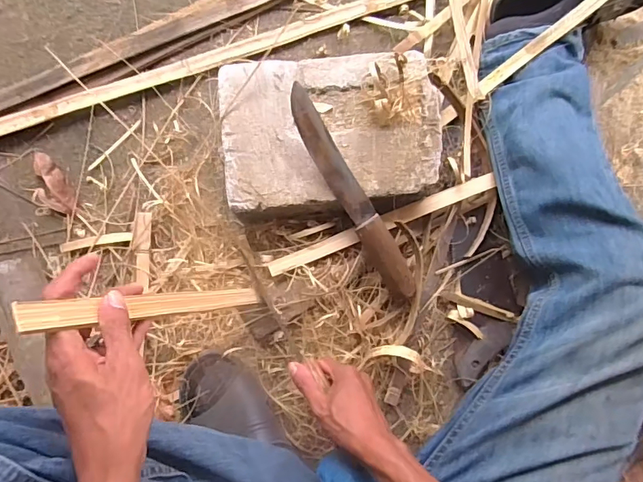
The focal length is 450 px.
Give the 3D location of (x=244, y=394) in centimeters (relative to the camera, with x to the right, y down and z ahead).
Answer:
(-9.9, 19.7, 57.9)

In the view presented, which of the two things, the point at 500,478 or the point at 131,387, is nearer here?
the point at 131,387

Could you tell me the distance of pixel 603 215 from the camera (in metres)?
0.502

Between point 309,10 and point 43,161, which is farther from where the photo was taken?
point 309,10

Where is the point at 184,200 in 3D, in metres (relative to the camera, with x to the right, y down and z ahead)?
(-0.196, -0.058, 0.647)

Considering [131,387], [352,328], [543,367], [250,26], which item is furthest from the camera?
[250,26]

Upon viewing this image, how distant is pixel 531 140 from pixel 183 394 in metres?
0.564

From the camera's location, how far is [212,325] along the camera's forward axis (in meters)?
0.625

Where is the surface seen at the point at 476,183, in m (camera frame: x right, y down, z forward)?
(0.225, -0.083, 0.652)

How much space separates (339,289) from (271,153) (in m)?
0.204

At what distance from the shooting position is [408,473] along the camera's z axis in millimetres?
426

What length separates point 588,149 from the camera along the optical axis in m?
0.588

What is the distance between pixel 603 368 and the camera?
42.2 centimetres

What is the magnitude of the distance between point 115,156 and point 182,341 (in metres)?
0.285

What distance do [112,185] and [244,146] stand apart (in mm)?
220

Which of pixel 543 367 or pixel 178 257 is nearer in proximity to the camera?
pixel 543 367

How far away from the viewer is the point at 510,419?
0.439 m

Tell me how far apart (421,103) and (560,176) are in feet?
0.634

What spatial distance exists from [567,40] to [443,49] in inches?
7.08

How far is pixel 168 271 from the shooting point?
63.2 cm

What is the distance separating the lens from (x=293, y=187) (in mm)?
575

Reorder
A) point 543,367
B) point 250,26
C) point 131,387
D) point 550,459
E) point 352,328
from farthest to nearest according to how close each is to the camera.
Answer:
point 250,26
point 352,328
point 543,367
point 550,459
point 131,387

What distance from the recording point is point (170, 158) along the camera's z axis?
65.9cm
